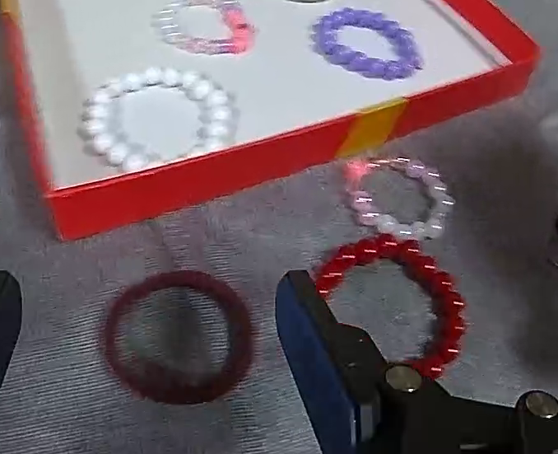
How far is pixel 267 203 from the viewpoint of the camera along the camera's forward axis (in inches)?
8.06

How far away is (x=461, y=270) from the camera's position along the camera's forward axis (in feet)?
0.653

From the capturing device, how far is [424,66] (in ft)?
0.864

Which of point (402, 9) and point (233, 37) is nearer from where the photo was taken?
point (233, 37)

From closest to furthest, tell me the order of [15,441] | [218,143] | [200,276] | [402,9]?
[15,441] → [200,276] → [218,143] → [402,9]

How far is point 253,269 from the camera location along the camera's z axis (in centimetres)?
18.7

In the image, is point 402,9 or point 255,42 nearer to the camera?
point 255,42

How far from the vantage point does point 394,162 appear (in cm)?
22.4

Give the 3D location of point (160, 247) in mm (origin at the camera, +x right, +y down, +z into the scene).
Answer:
(-44, 8, 186)

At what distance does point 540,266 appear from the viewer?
0.675 feet

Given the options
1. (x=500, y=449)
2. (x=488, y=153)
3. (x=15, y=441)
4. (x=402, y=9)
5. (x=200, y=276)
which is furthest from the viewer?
(x=402, y=9)

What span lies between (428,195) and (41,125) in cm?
17.5

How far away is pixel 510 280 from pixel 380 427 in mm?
147

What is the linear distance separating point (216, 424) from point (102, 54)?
18.9cm

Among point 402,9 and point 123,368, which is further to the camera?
point 402,9

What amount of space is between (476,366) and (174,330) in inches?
4.44

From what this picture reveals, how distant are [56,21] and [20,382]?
0.671 ft

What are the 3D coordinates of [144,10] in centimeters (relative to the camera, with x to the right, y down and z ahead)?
(-7.4, -12.4, 26.3)

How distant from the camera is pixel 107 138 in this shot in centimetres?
20.1

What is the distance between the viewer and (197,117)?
0.726ft

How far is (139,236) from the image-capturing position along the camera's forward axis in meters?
0.187

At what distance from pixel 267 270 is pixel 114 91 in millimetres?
111

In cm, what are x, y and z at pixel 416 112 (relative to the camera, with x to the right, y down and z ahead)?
(6.4, -4.9, 22.2)
